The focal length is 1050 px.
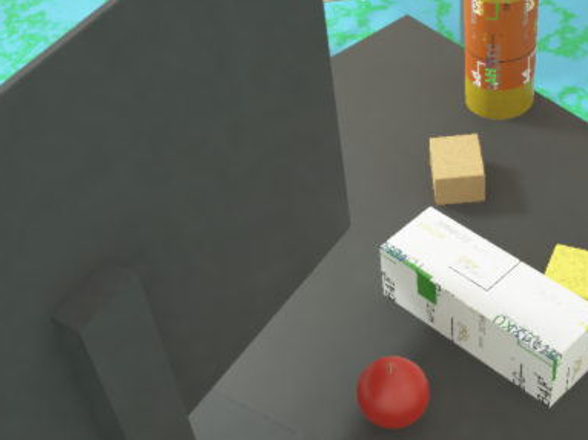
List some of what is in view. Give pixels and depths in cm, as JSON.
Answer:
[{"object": "monitor", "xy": [17, 344], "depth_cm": 64.3}, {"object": "box", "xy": [456, 169], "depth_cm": 106.2}]

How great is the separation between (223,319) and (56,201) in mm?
240

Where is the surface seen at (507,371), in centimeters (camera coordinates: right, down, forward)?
(18.7, 13.3, 91.0)

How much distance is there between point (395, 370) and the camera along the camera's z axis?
87.0cm

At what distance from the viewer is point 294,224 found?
879 mm

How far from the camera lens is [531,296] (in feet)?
2.93

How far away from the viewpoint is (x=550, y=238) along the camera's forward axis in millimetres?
1029

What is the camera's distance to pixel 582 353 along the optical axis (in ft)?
2.90

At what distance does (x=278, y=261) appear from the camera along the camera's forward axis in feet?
2.88

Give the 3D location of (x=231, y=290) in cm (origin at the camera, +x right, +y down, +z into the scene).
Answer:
(-5.0, 5.6, 83.0)

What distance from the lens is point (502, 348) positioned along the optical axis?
89.4 centimetres

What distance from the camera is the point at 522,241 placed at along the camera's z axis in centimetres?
103.1
